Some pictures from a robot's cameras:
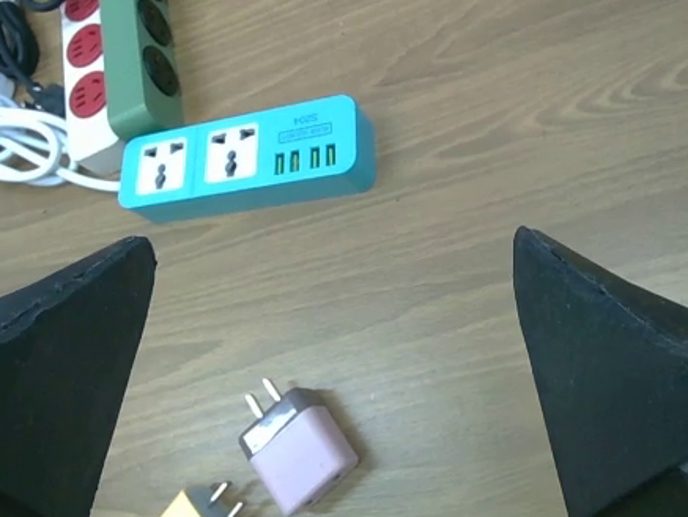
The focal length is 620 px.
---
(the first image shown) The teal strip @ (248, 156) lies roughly 22.2 cm from the fingertips.
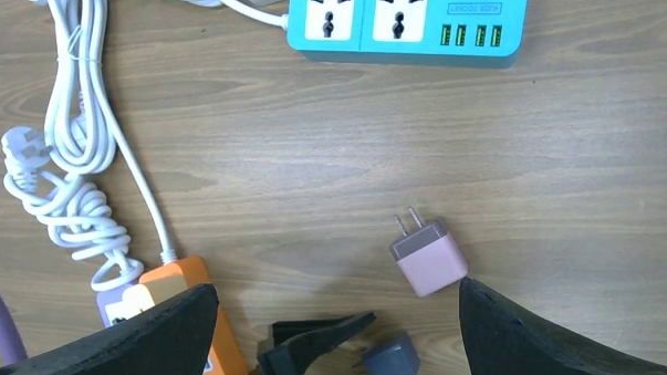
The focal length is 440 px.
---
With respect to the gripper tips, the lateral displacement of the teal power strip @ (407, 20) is 4.3 cm right.
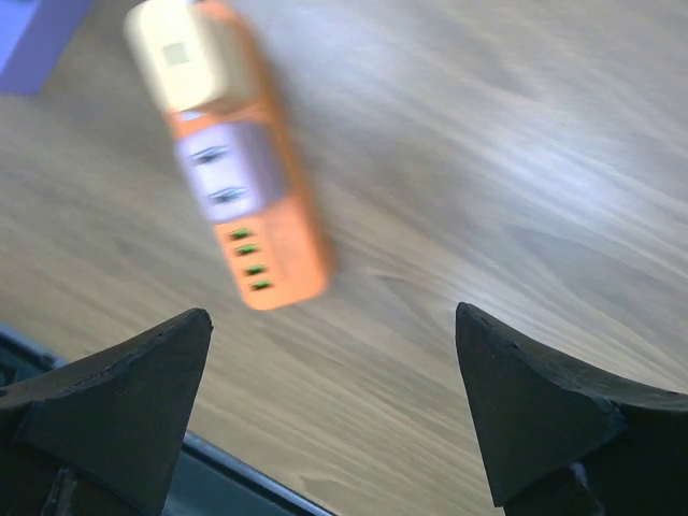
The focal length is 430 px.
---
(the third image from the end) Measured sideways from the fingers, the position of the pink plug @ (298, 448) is 2.0 cm left.
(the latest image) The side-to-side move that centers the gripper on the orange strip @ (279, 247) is 3.1 cm left.
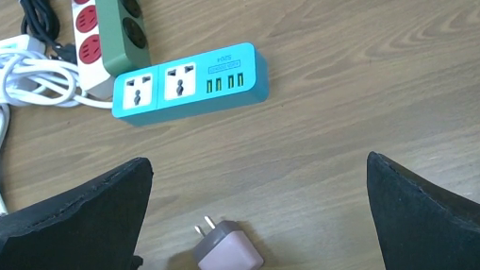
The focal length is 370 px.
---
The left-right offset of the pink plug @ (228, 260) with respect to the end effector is 2.7 cm left.
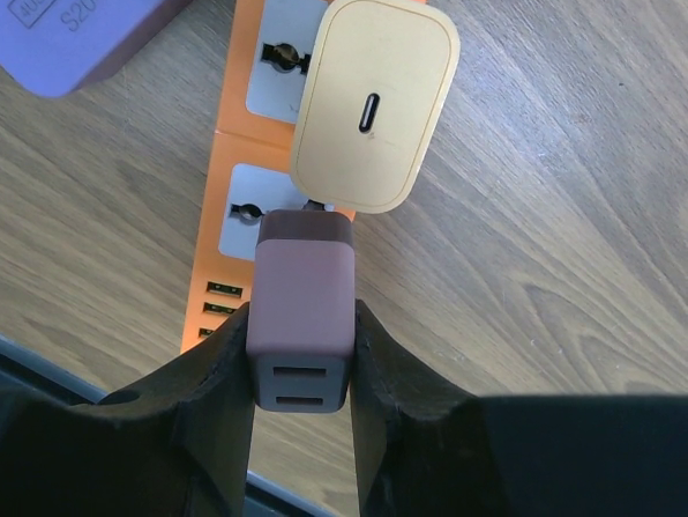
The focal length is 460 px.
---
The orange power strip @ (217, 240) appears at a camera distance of 15.1 cm.
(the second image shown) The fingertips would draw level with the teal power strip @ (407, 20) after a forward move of 21.1 cm.
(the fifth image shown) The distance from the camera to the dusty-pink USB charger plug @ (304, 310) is 11.3 cm.
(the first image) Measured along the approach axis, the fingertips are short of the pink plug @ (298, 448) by 0.5 cm.
